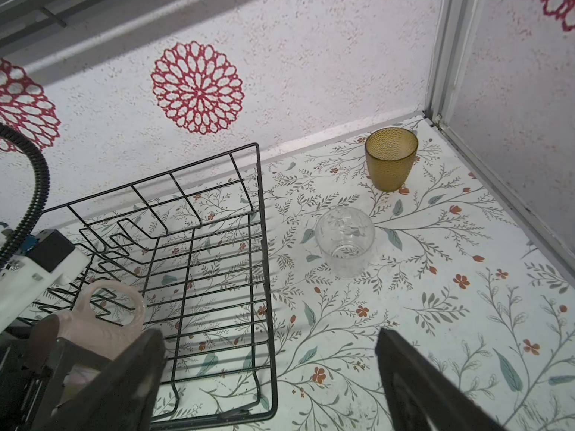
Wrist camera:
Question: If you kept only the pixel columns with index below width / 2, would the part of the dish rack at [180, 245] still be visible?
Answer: yes

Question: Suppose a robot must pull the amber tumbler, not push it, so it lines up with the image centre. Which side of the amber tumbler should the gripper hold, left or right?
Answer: left

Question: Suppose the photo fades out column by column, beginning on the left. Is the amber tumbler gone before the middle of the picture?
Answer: no

